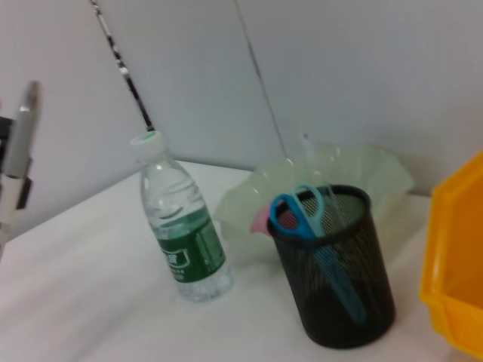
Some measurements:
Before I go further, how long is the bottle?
182mm.
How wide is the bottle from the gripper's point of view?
57mm.
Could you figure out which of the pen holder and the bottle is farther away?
The bottle.
